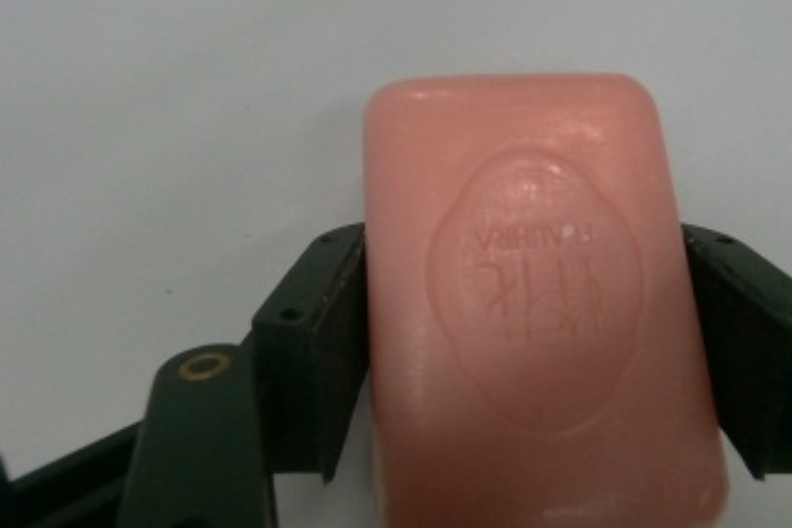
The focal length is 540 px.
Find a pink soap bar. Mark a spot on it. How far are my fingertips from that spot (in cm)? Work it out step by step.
Where the fingertips would meet: pixel (509, 267), depth ≈ 11.4 cm
Pink soap bar: pixel (546, 423), depth ≈ 7.0 cm
Forward = object depth - fingertip depth = 7.0 - 11.4 = -4.4 cm
Right of the fingertips ≈ 0.1 cm
Down from the fingertips ≈ 1.7 cm
Straight-line distance = √(forward² + right² + down²) = √((-4.4)² + 0.1² + 1.7²) = 4.7 cm
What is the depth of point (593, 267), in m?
0.073
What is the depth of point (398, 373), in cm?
7.2
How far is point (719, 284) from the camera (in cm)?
7.7
